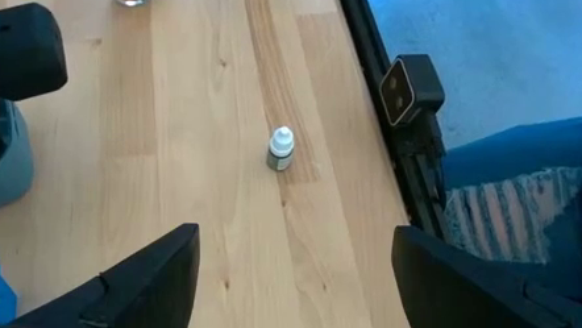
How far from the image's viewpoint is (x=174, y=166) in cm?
33.8

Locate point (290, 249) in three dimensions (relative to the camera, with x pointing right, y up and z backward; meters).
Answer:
(-0.001, -0.064, -0.319)

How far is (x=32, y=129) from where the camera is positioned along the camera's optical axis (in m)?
0.338

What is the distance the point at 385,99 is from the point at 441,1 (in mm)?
1490

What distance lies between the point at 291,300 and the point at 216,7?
0.290 m

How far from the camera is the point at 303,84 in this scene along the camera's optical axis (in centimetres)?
38.9

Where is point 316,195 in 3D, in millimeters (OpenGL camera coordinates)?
(19, -25, -341)

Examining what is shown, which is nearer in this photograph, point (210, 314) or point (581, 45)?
point (210, 314)

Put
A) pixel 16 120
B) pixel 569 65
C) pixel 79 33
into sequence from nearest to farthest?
1. pixel 16 120
2. pixel 79 33
3. pixel 569 65

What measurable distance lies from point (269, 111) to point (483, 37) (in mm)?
1480

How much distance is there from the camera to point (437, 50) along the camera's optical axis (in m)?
1.546

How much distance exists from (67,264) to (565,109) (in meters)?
1.622

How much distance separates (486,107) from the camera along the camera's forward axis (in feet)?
4.772

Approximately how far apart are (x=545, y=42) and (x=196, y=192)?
169.9 cm

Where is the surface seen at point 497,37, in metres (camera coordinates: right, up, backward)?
(0.742, 0.458, -1.610)

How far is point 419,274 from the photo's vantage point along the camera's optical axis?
0.308ft

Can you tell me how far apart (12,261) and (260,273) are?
18.0cm

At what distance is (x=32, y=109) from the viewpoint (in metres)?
0.347

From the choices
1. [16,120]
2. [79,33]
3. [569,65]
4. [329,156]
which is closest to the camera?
[16,120]

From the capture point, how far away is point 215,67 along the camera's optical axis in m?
0.387

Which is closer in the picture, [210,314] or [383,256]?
[210,314]

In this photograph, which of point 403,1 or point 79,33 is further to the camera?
point 403,1

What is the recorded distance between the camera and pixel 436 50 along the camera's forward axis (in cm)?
154.5
